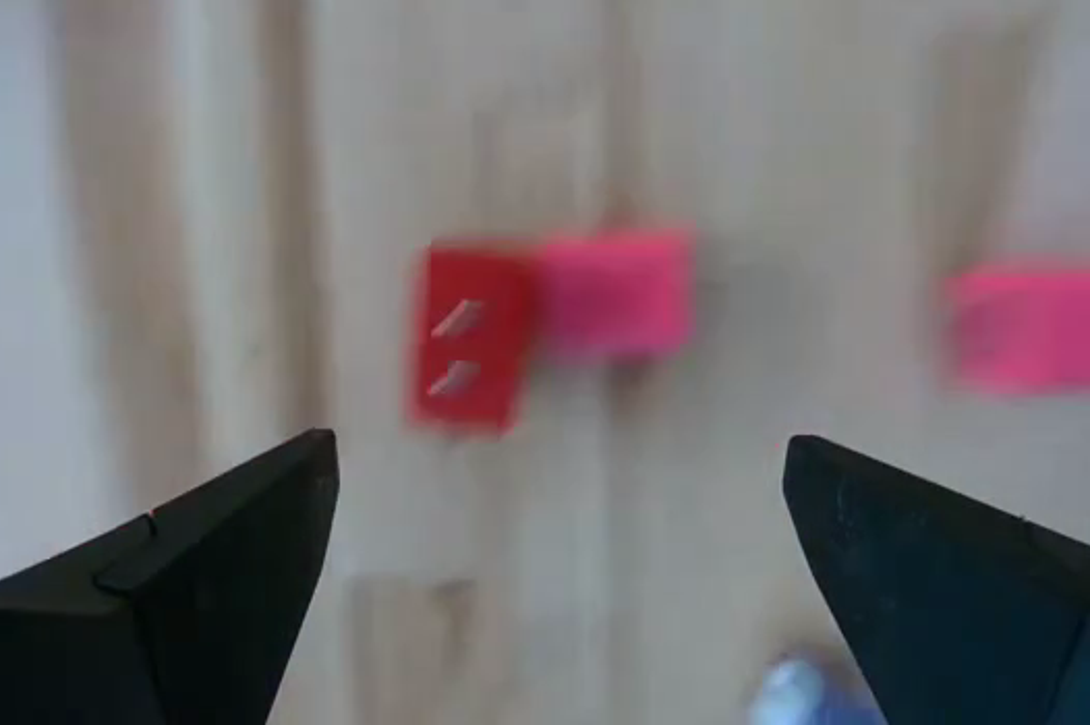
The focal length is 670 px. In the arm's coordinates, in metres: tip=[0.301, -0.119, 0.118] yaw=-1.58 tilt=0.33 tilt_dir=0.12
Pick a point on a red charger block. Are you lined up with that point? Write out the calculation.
Red charger block: pixel (471, 367)
Where the gripper would land: (549, 410)
Gap right in the picture ≈ -0.019 m
Gap up in the picture ≈ 0.016 m
Picture right, in the arm's axes = (cos(yaw), sin(yaw)) = (cos(-1.58), sin(-1.58)) = (-0.009, -1.000)
Picture up, in the arm's axes = (-sin(yaw), cos(yaw)) = (1.000, -0.009)
Move = gap right * picture right + gap up * picture up = -0.019 * (-0.009, -1.000) + 0.016 * (1.000, -0.009) = (0.016, 0.019) m
Goal = tip + move = (0.301, -0.119) + (0.016, 0.019) = (0.317, -0.100) m
Length of the move = sqrt(0.016^2 + 0.019^2) = 0.025 m
Lined up (within 0.02 m)? 0.025 >= 0.02, so no
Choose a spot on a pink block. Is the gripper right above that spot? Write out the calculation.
Pink block: pixel (612, 293)
Where the gripper would land: (549, 410)
Gap right in the picture ≈ 0.016 m
Gap up in the picture ≈ 0.034 m
Picture right, in the arm's axes = (cos(yaw), sin(yaw)) = (cos(-1.58), sin(-1.58)) = (-0.009, -1.000)
Picture up, in the arm's axes = (-sin(yaw), cos(yaw)) = (1.000, -0.009)
Move = gap right * picture right + gap up * picture up = 0.016 * (-0.009, -1.000) + 0.034 * (1.000, -0.009) = (0.034, -0.016) m
Goal = tip + move = (0.301, -0.119) + (0.034, -0.016) = (0.335, -0.135) m
Length of the move = sqrt(0.034^2 + (-0.016)^2) = 0.038 m
Lined up (within 0.02 m)? 0.038 >= 0.02, so no
